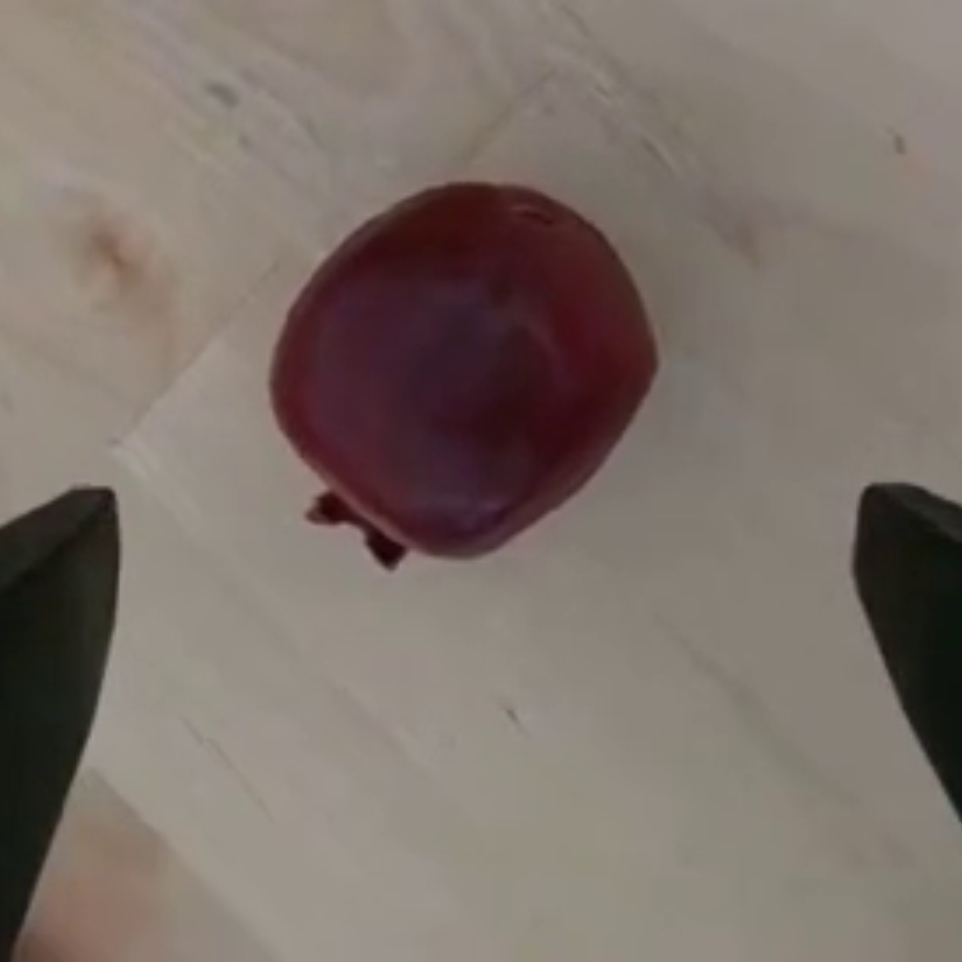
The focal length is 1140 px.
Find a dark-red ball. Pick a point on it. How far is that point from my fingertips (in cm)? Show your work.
Where the fingertips would meet: at (486, 533), depth ≈ 10.9 cm
Dark-red ball: at (467, 369), depth ≈ 13.0 cm
Ahead = object depth - fingertip depth = 13.0 - 10.9 = 2.1 cm
Right of the fingertips ≈ 0.0 cm
Down from the fingertips ≈ -1.5 cm
Distance = sqrt(ahead^2 + right^2 + down^2) = sqrt(2.1^2 + 0.0^2 + (-1.5)^2) = 2.6 cm
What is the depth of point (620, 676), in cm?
17.2
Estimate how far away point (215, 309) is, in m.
0.18
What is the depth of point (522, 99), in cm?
16.0
